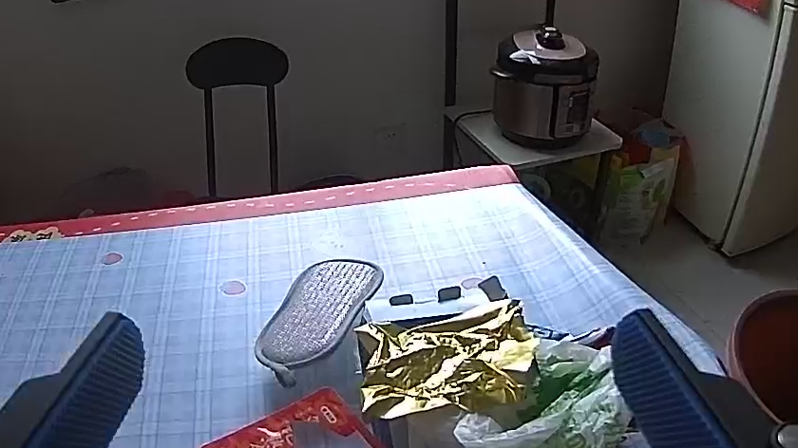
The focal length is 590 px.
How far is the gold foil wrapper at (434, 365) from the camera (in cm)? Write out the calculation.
Physical span ≈ 12.6 cm
Edge pixels: (363, 378), (535, 348)
Span in the image = √((535 - 363)² + (378 - 348)²) = 175 px
Depth = focal length · physical span / span in the image = 590 · 12.6 / 175 = 42.5 cm
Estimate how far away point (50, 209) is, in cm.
149.1
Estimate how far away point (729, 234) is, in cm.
165.8
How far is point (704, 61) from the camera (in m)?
1.65
